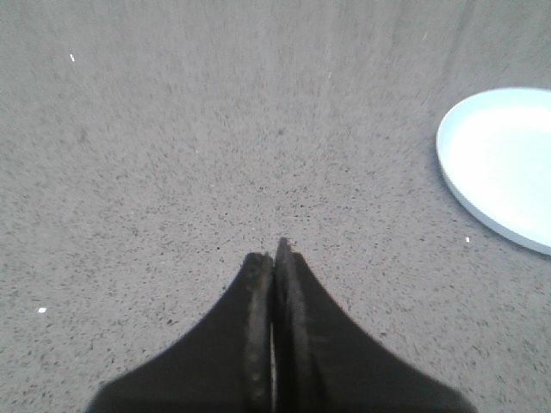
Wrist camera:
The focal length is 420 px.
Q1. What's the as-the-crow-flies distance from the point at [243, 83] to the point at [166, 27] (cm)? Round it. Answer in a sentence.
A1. The vector from the point at [243, 83] to the point at [166, 27] has a length of 16 centimeters.

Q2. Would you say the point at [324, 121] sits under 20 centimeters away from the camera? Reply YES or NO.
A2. NO

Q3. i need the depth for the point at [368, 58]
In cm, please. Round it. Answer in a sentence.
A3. The camera sees the point at [368, 58] at a depth of 48 centimeters.

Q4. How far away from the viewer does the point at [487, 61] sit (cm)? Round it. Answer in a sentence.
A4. In camera coordinates, the point at [487, 61] has a depth of 47 centimeters.

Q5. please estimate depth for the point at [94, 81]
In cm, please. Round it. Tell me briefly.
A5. The depth of the point at [94, 81] is 45 centimeters.

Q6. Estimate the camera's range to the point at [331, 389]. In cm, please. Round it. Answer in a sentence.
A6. Along the camera's viewing axis, the point at [331, 389] is 6 centimeters out.

